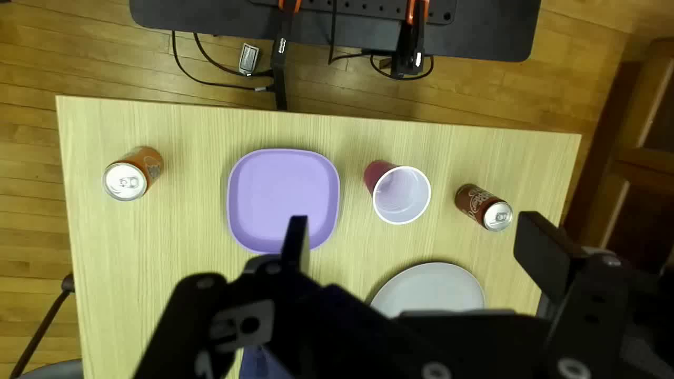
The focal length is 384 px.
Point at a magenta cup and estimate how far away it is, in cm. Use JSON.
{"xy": [402, 195], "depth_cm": 65.0}
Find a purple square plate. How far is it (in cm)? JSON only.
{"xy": [284, 200], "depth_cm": 66.6}
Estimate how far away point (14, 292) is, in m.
1.330
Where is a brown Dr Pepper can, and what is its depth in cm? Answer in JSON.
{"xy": [477, 203], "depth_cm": 66.8}
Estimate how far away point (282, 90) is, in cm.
127.9
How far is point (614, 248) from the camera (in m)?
1.430
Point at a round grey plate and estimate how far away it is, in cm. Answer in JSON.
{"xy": [431, 289], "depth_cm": 77.9}
